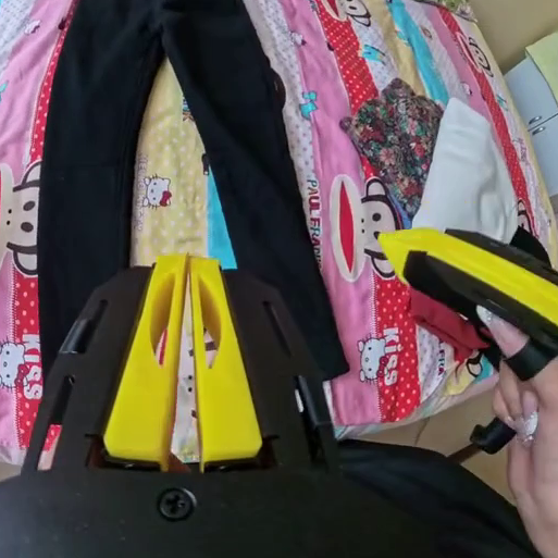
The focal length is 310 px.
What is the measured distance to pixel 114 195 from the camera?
0.559 metres

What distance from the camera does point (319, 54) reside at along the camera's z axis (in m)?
0.858

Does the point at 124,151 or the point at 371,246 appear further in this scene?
the point at 371,246

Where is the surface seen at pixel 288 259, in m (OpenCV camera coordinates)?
(0.023, -0.043, 0.692)

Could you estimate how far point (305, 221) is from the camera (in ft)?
2.405

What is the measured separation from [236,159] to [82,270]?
16.40 inches

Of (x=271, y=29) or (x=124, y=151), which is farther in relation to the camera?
(x=271, y=29)

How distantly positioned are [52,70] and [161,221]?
0.535m

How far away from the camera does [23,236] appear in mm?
493

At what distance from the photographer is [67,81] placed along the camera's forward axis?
526 millimetres

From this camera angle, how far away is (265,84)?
0.728m

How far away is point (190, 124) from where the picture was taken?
2.147 feet

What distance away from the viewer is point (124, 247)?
562mm

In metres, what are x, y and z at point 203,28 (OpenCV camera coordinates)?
(-0.165, -0.713, 0.679)

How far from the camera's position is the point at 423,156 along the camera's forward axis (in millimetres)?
756

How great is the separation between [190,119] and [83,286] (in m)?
0.468

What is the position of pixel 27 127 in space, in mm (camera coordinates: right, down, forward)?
(-576, -370, 500)

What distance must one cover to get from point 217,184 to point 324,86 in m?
0.500

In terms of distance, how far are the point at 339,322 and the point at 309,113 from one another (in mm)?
561

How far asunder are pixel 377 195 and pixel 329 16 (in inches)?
29.40
